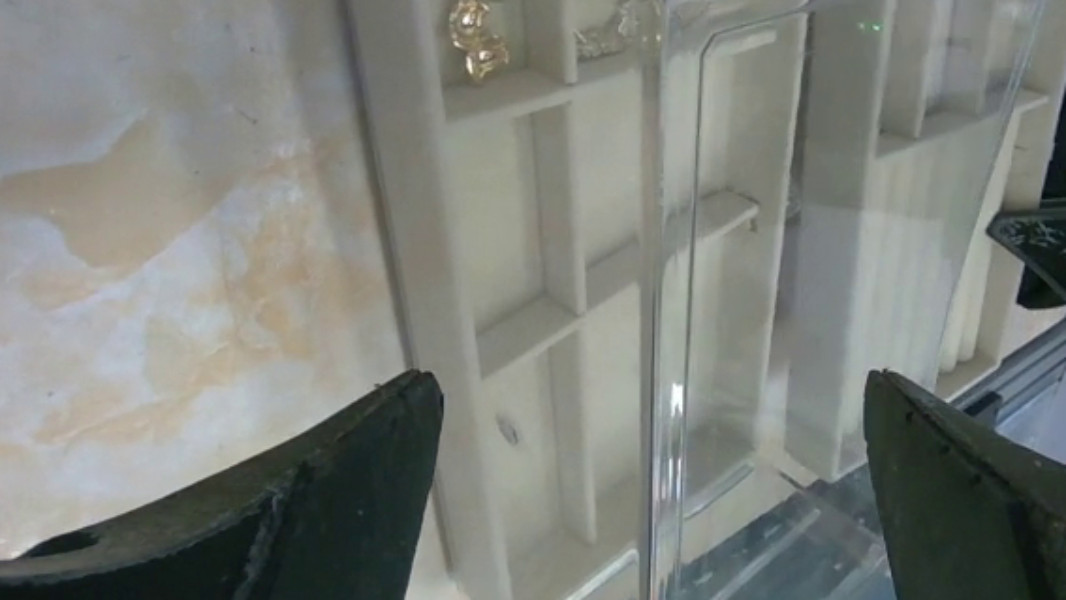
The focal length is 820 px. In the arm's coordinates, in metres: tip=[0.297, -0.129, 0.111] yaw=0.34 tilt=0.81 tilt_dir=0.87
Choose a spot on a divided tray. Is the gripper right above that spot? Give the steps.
Divided tray: pixel (403, 173)
Where the gripper would land: (443, 258)
Gap right in the image: about -0.003 m
Gap up in the image: about 0.019 m
Image right, in the arm's axes = (cos(yaw), sin(yaw)) = (cos(0.34), sin(0.34)) = (0.943, 0.333)
Image up, in the arm's axes = (-sin(yaw), cos(yaw)) = (-0.333, 0.943)
Move = gap right * image right + gap up * image up = -0.003 * (0.943, 0.333) + 0.019 * (-0.333, 0.943) = (-0.009, 0.017) m
Goal = tip + move = (0.297, -0.129) + (-0.009, 0.017) = (0.288, -0.112) m
Distance to move = sqrt((-0.009)^2 + 0.017^2) = 0.019 m
Lined up (within 0.02 m)? 0.019 < 0.02, so yes
